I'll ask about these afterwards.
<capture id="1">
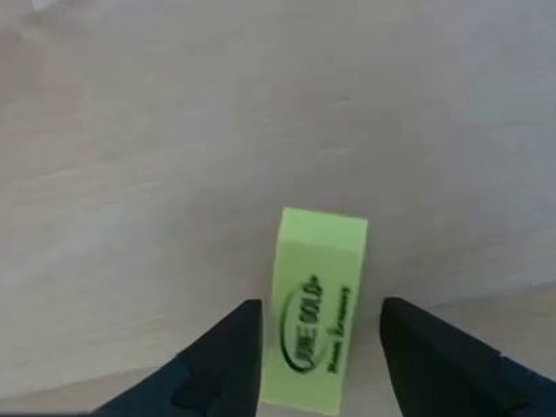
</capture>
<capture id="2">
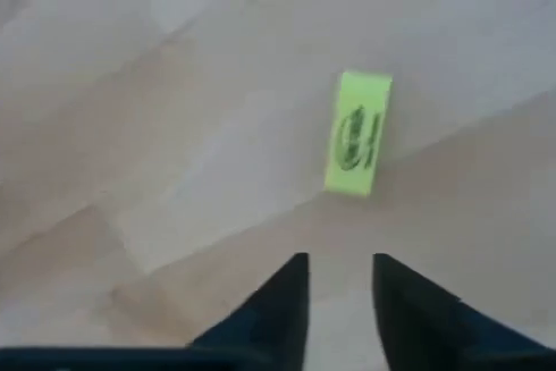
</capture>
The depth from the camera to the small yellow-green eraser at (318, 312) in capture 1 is 103 mm.
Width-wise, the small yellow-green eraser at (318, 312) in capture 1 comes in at 19 mm.
